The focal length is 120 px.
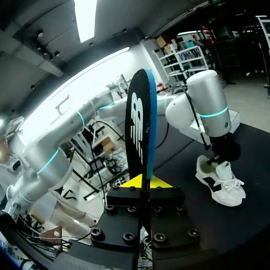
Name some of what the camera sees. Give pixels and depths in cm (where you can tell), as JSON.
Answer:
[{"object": "insole", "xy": [141, 126]}, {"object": "shoe", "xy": [221, 183], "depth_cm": 33.4}]

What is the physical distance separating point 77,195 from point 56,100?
3733 millimetres

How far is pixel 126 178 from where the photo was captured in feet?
6.119

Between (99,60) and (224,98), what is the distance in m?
4.862

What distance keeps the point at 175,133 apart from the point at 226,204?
67.1 centimetres

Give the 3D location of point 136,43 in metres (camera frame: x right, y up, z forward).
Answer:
(-0.049, 3.863, 3.974)

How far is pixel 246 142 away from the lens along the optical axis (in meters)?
0.444

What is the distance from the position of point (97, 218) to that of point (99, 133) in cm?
357.5

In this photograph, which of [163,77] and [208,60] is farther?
[163,77]

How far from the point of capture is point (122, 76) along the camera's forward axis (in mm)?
1531

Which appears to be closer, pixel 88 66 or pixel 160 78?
pixel 88 66

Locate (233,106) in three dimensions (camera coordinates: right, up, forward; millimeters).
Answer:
(2030, 591, 1793)

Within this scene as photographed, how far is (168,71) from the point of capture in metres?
4.652

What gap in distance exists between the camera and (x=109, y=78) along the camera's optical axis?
4242 millimetres

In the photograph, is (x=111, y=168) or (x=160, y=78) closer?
(x=111, y=168)

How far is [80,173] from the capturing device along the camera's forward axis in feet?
6.912

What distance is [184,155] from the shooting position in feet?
2.197

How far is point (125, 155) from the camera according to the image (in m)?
2.412
